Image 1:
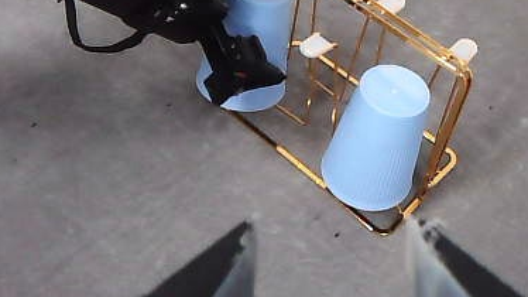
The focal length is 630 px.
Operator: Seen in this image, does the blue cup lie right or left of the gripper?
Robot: right
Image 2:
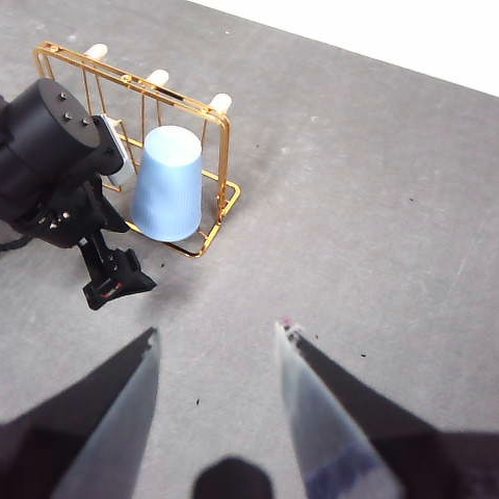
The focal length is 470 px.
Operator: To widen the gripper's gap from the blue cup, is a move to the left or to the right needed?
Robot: right
